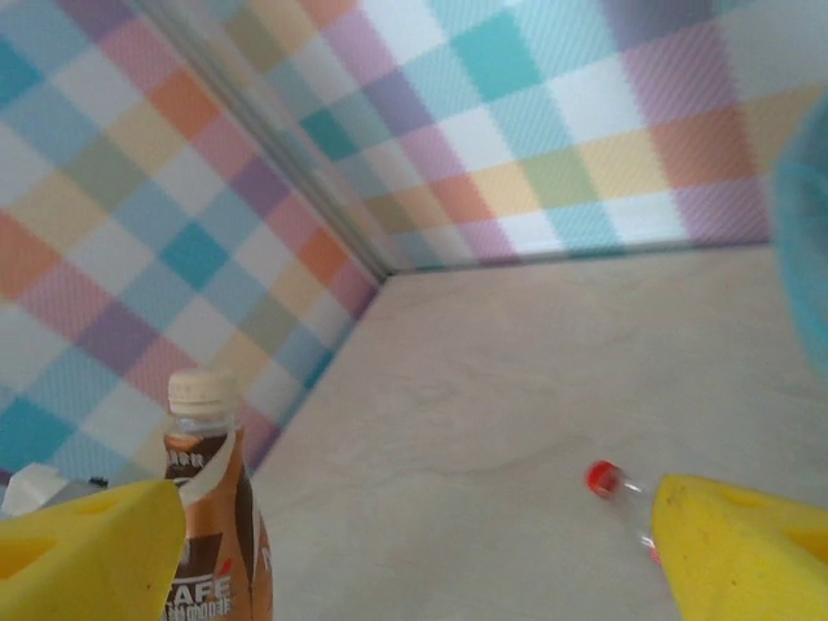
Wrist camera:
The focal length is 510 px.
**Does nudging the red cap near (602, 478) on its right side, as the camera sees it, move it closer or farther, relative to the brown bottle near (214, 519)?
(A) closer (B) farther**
A

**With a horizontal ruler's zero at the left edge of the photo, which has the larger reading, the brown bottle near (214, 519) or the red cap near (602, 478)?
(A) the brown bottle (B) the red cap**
B

